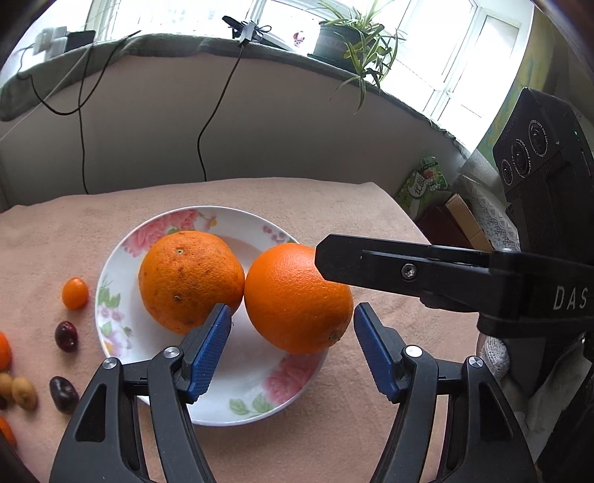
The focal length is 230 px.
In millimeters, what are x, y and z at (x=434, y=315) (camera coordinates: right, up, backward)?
(178, -85, -238)

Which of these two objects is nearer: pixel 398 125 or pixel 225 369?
pixel 225 369

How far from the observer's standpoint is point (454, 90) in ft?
3.90

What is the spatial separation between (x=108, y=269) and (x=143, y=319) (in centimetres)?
4.5

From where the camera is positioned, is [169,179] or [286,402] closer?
[286,402]

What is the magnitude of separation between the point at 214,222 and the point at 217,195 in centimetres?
7.5

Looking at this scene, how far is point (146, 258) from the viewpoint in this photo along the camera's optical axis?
12.5 centimetres

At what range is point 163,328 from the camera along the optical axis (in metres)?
0.14

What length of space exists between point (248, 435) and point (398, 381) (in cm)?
11.3

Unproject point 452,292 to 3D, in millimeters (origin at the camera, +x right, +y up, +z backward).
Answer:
(45, -13, -52)

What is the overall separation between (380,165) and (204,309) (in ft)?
2.10

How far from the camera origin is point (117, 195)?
8.33 inches

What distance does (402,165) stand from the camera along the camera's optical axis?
65.1 centimetres

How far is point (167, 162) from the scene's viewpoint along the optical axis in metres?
0.34

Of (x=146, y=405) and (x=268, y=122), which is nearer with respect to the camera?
(x=146, y=405)

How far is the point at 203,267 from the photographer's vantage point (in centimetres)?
12.3

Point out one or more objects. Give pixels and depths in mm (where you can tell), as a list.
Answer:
- smooth bright orange (297, 297): 113 mm
- rougher orange (189, 279): 117 mm
- white floral plate (237, 405): 109 mm
- kumquat (74, 293)

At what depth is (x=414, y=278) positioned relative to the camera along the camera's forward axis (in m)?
0.07
